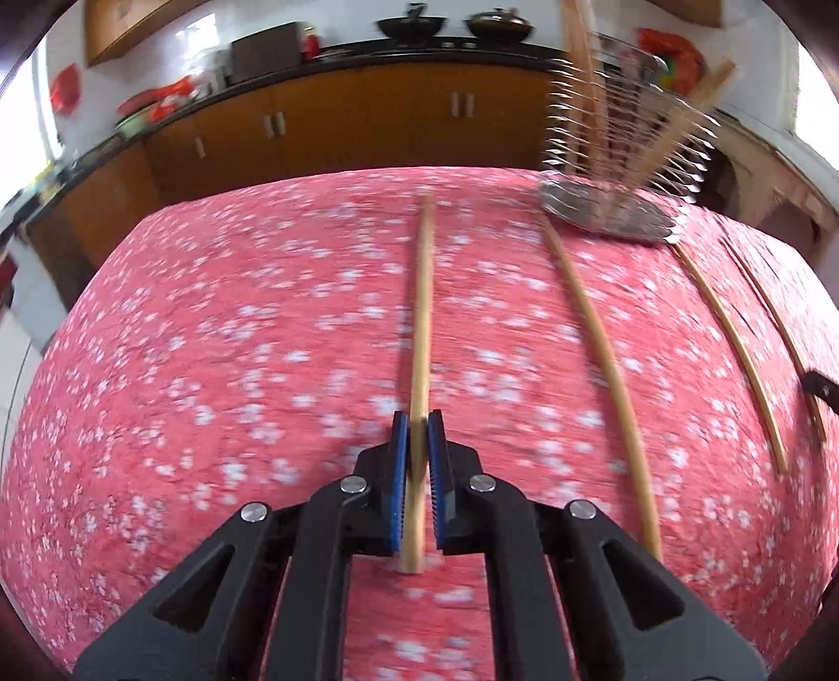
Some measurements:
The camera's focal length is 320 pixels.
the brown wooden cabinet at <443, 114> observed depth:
1062 millimetres
